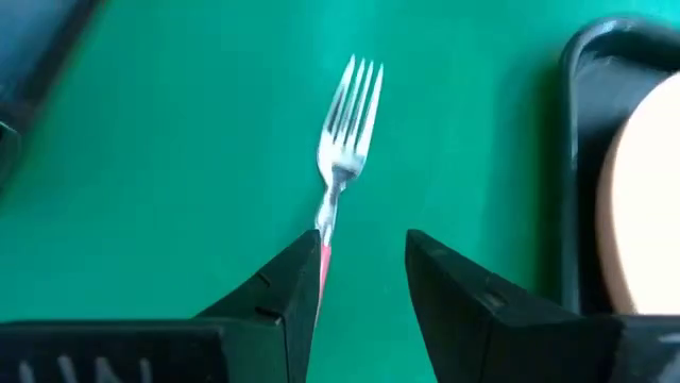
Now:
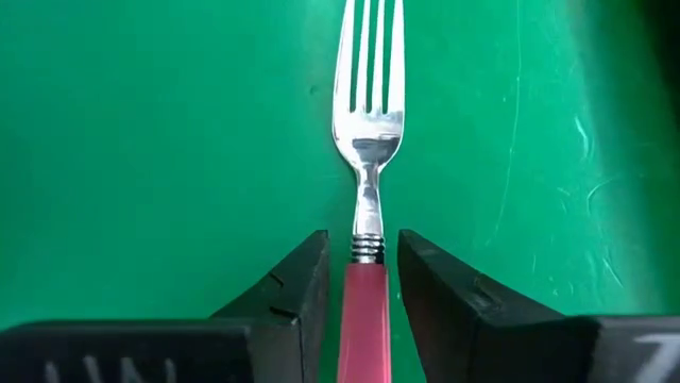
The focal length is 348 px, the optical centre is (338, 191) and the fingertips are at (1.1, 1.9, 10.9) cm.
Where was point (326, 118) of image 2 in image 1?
[313, 145]
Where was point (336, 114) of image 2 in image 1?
[322, 142]
